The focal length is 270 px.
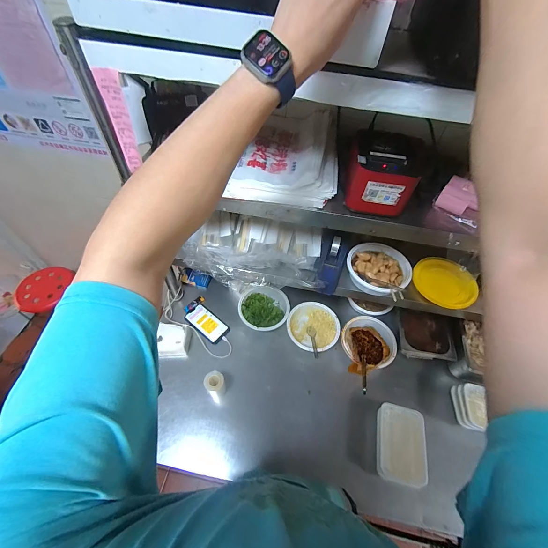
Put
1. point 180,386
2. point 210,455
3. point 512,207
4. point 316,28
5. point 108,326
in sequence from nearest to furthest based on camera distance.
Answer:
point 512,207
point 108,326
point 316,28
point 210,455
point 180,386

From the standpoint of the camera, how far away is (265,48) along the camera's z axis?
0.850ft

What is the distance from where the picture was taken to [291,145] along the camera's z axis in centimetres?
67.9

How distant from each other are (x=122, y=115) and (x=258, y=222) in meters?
0.39

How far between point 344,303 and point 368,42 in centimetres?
83.0

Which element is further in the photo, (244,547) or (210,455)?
(210,455)

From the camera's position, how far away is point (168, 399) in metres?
0.79

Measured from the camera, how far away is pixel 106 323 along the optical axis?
0.21 m

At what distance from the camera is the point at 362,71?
1.238 feet

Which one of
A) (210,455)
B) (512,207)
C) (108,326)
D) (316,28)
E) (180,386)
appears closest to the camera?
(512,207)

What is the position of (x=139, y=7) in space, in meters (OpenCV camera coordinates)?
(-0.180, -0.358, 0.366)

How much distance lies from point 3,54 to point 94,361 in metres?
1.14

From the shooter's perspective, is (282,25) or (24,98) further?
(24,98)

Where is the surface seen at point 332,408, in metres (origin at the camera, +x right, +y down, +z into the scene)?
(0.170, 0.389, 0.788)

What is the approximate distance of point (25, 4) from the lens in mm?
672

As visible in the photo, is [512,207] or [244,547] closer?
[512,207]

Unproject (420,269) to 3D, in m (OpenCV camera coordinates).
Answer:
(0.427, -0.014, 0.794)

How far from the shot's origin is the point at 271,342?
0.90 meters

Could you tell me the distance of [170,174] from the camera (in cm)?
24.6

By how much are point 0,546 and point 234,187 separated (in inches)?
21.62

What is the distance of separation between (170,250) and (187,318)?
2.406 ft

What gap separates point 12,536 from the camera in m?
0.15

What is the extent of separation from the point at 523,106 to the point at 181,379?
0.90 m
